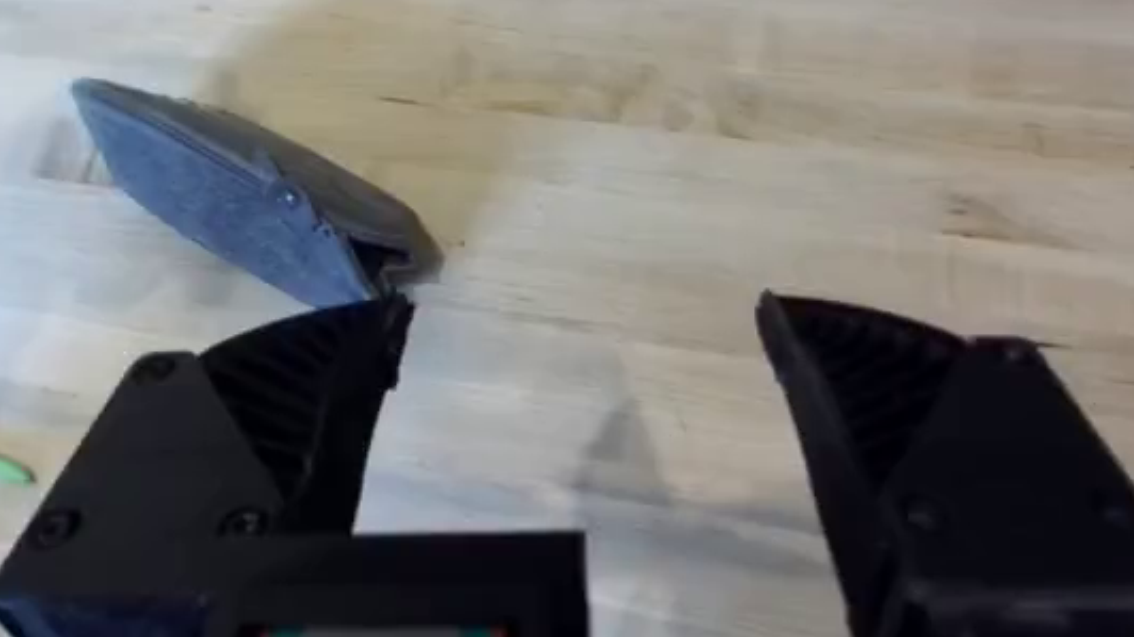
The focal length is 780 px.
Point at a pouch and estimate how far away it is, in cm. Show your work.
Pixel: (235, 194)
Edges: (72, 97), (408, 282)
Size in pixels = √((408 - 72)² + (282 - 97)²) = 384 px
Real size ≈ 22.4 cm
Distance = focal length · real size / size in pixels = 780 · 22.4 / 384 = 45.5 cm
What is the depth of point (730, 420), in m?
0.44
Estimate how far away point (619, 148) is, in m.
0.50
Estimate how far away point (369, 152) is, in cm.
52.3
